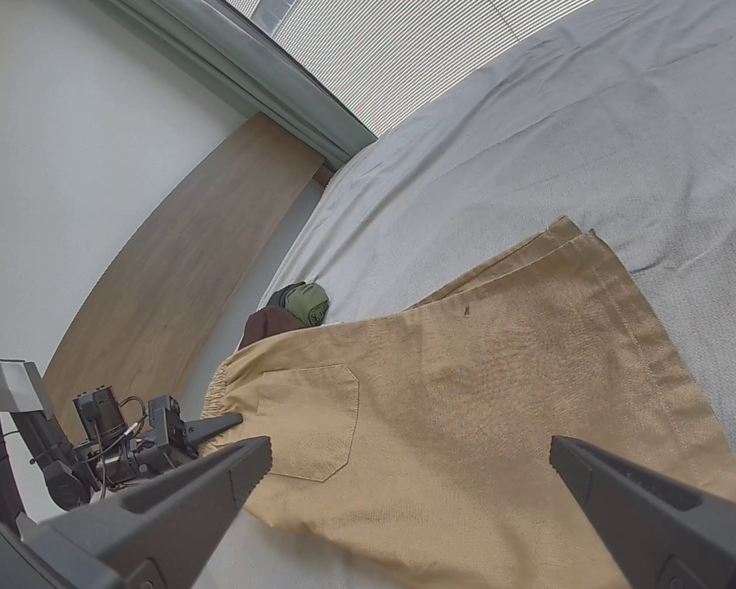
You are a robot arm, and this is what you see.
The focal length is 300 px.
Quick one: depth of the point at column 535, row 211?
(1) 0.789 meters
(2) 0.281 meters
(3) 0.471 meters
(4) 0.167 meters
2
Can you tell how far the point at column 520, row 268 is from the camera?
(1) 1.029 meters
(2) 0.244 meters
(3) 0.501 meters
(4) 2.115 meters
2
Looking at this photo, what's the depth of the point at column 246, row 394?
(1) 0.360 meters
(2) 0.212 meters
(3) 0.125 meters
1
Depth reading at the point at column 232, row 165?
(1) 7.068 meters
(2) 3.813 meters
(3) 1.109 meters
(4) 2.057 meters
3
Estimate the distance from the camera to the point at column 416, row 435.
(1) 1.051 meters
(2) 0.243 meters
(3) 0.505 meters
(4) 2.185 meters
2
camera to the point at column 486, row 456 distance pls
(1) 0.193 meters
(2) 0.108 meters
1
